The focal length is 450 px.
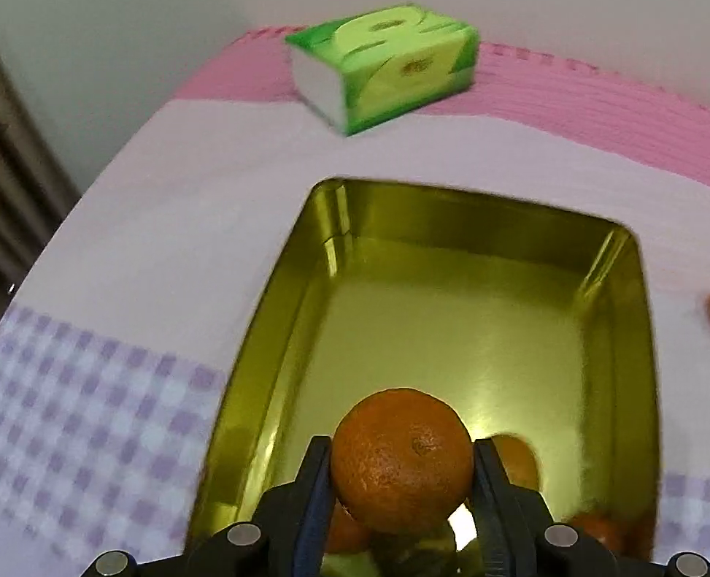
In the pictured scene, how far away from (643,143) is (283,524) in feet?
1.294

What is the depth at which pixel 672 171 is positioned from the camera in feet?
0.975

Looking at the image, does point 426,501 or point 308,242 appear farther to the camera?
point 308,242

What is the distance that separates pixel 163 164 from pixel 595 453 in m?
0.372

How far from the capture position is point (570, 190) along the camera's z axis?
0.942ft

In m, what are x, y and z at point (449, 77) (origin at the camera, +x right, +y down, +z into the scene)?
(0.076, -0.180, 0.345)

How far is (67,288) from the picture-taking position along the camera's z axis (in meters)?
0.283

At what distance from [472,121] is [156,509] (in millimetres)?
343

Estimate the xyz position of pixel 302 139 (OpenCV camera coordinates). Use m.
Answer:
(-0.043, -0.117, 0.340)

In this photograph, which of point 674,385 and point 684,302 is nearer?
point 674,385

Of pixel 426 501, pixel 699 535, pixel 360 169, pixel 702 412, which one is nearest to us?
pixel 426 501

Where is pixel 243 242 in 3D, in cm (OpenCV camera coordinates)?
(-7.2, -3.0, 28.3)

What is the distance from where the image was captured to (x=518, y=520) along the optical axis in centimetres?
7.6

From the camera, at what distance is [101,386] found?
23.5cm

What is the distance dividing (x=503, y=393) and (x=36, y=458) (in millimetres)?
280

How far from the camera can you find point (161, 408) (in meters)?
0.223

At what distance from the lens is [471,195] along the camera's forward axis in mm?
223

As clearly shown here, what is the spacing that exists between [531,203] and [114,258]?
27.4 cm

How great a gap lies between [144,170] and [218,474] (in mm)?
280

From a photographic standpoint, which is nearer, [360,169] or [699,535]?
[699,535]

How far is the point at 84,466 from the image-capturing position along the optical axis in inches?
8.22

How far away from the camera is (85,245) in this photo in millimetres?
304

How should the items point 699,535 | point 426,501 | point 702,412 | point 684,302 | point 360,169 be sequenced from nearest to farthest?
point 426,501, point 699,535, point 702,412, point 684,302, point 360,169
